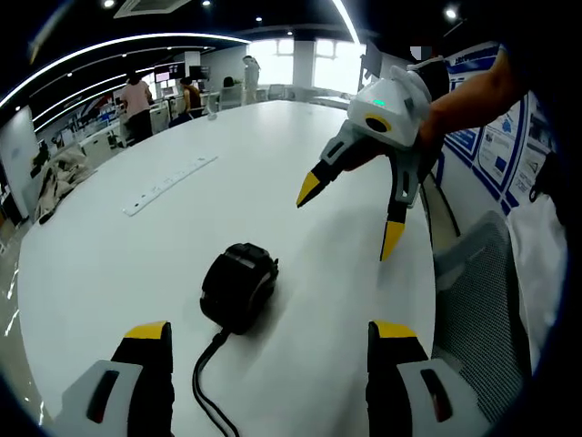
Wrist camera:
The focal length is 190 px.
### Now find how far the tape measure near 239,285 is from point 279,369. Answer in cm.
10.6

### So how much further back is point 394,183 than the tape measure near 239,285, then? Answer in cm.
3.8

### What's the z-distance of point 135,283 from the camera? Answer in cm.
21.8

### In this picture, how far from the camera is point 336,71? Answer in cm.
334.7

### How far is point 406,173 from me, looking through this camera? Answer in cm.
17.6

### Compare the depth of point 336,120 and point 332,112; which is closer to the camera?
point 336,120

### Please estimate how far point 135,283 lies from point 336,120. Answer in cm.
124.7

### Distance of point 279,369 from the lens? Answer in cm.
16.4

